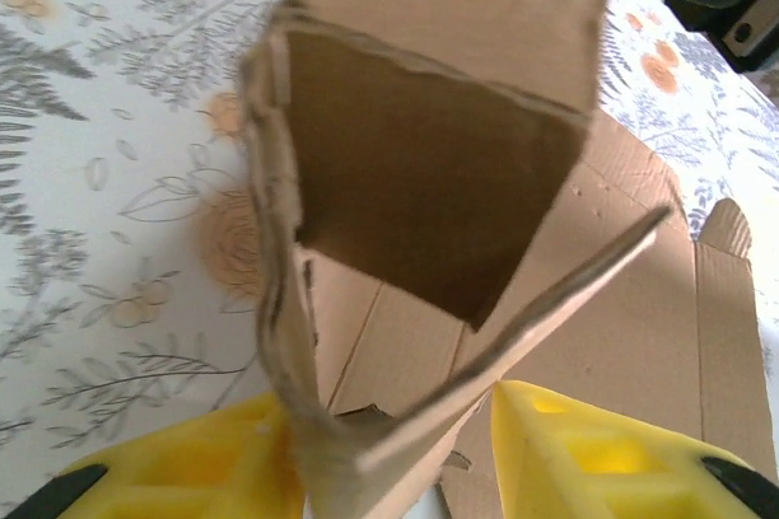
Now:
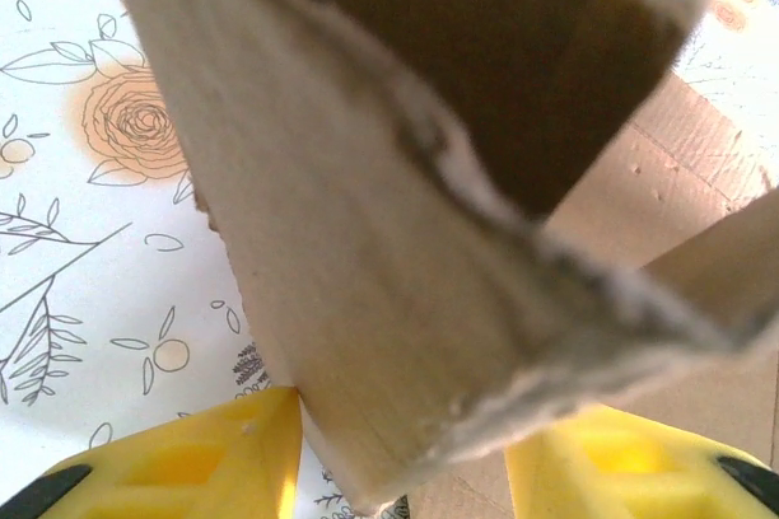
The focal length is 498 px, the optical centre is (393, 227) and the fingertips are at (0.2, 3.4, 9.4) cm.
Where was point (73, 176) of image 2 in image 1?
[209, 308]
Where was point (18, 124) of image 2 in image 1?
[150, 265]
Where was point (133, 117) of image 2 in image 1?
[242, 243]
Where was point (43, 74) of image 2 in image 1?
[159, 212]
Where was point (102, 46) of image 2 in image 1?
[200, 176]
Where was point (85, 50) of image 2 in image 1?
[188, 182]
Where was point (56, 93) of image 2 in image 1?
[175, 229]
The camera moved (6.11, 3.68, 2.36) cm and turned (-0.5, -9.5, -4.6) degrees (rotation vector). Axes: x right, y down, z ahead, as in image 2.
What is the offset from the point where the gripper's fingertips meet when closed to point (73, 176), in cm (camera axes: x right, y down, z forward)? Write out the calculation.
Match in image 1: (209, 308)
Lens distortion: small
Corrected for the turn = (209, 308) rotated by (0.5, 9.5, 4.6) degrees = (293, 289)
Parallax in x = 293 - 73 = 220 px
Pixels from centre = 293 - 393 = -100 px
Depth = (focal length * move right - pixels from centre * move ahead) / parallax = (498 * 6.11 - (-100) * 2.36) / 220 = (3042.78 - (-236)) / 220 = 3278.78 / 220 = 14.9 cm
Right of the camera = (x - centre x) * depth / focal length = (73 - 393) * 14.9 / 498 = -9.6 cm
Down from the camera = (y - centre y) * depth / focal length = (176 - 227) * 14.9 / 498 = -1.5 cm
Offset = (right, down, depth) - fingertips = (-9.6, -1.5, 14.9) - (0.2, 3.4, 9.4) = (-9.8, -4.9, 5.5) cm
Would closing now pinch that exact spot? no
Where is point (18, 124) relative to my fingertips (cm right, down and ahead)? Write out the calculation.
Match in image 1: (150, 265)
Lens distortion: small
Corrected for the turn = (150, 265) rotated by (0.5, 9.5, 4.6) degrees = (244, 243)
Parallax in x = 244 - 18 = 226 px
Pixels from centre = 244 - 393 = -149 px
Depth = (focal length * move right - pixels from centre * move ahead) / parallax = (498 * 6.11 - (-149) * 2.36) / 226 = (3042.78 - (-351.64)) / 226 = 3394.42 / 226 = 15.0 cm
Right of the camera ≈ -11.5 cm
Down from the camera ≈ -3.2 cm
Offset = (right, down, depth) - fingertips = (-11.5, -3.2, 15.0) - (0.2, 3.4, 9.4) = (-11.7, -6.6, 5.6) cm
Would closing now pinch that exact spot? no
